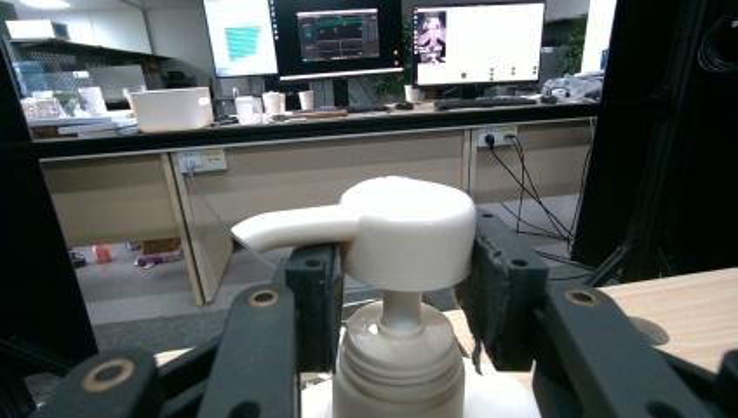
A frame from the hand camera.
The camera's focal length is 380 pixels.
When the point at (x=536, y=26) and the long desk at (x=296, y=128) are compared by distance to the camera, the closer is the long desk at (x=296, y=128).
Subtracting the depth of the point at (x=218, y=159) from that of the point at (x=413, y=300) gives -1.4 m.
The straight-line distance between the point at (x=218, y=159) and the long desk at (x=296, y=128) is 0.6 m.
